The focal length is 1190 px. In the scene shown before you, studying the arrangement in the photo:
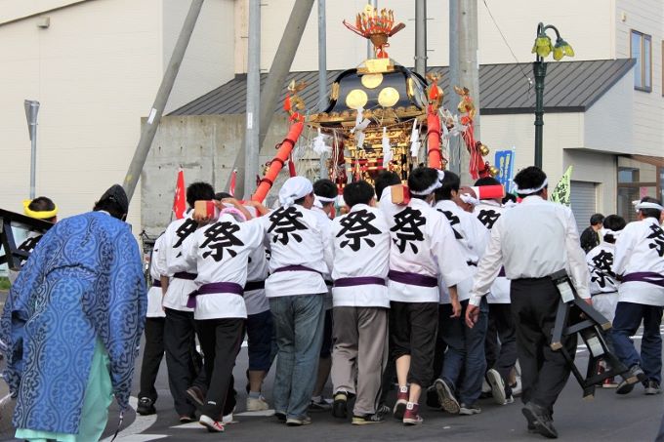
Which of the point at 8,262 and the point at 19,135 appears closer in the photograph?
the point at 8,262

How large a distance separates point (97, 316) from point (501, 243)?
367 centimetres

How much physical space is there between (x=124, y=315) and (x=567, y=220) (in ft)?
12.8

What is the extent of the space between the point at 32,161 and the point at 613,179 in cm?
1742

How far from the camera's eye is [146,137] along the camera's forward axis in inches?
864

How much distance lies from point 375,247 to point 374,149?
17.3ft

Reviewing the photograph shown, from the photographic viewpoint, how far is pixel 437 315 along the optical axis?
1009cm

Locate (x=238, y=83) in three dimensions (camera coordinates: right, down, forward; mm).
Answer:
(-2788, -4117, 35531)

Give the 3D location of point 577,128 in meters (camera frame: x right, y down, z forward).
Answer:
(5.98, -2.26, 28.94)

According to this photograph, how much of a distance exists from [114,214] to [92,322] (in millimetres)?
779

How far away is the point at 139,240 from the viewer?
3281 cm

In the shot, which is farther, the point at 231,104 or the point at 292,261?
the point at 231,104

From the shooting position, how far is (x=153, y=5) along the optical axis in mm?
32781

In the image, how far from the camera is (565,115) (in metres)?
29.1

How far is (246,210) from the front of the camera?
10.4 meters

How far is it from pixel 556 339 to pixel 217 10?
89.5 ft

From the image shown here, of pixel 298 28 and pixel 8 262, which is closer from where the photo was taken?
pixel 8 262

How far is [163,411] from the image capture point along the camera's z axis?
1110cm

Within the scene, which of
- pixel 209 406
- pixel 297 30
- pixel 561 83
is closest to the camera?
pixel 209 406

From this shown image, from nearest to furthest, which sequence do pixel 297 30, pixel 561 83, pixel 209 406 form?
pixel 209 406
pixel 297 30
pixel 561 83

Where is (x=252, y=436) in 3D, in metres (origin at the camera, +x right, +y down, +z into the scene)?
(-0.63, 1.71, 9.44)

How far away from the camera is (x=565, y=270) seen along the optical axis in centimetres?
927

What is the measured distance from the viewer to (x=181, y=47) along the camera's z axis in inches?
864
